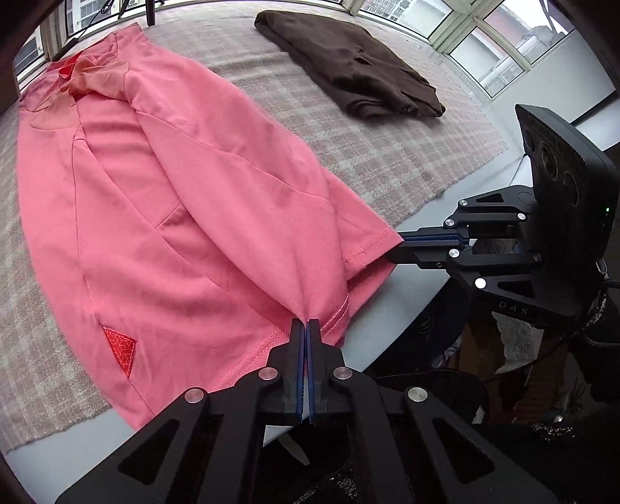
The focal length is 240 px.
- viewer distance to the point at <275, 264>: 14.5 cm
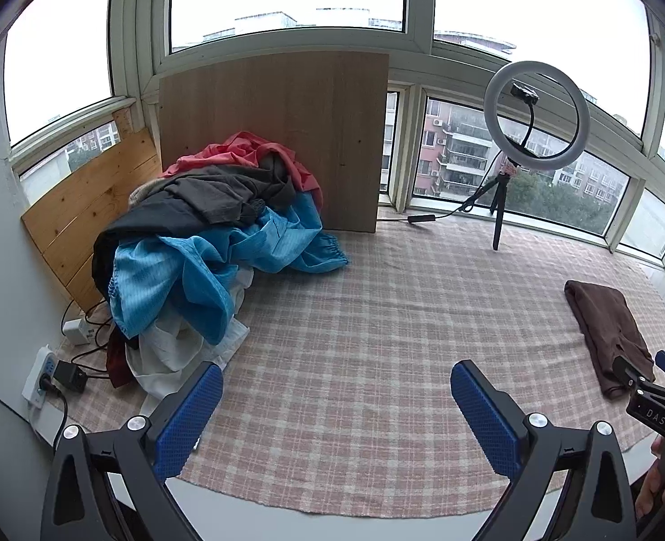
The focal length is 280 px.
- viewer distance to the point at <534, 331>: 40.8 cm
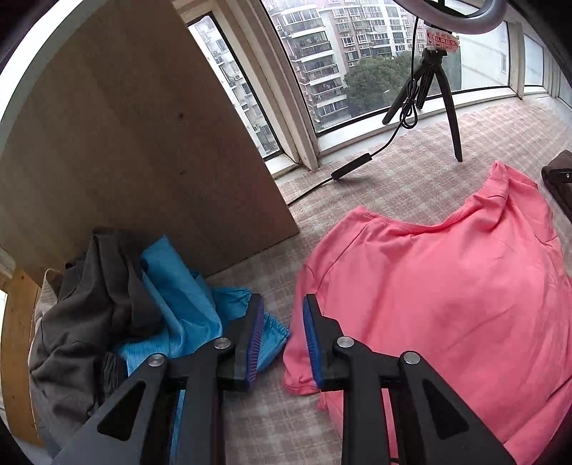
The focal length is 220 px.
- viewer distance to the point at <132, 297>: 16.2 cm
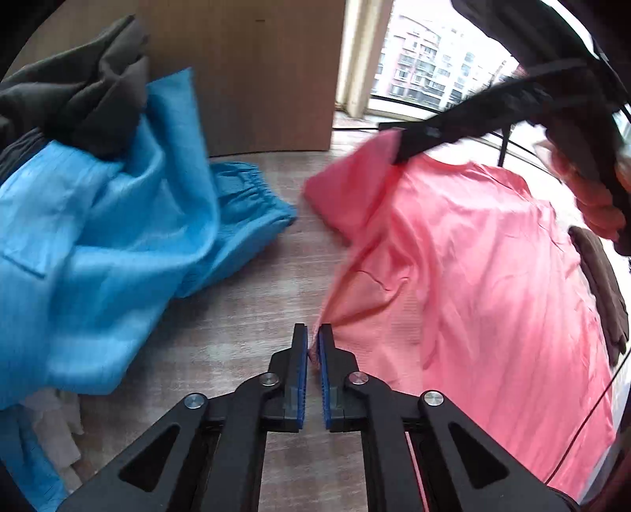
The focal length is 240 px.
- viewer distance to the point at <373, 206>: 16.6 cm
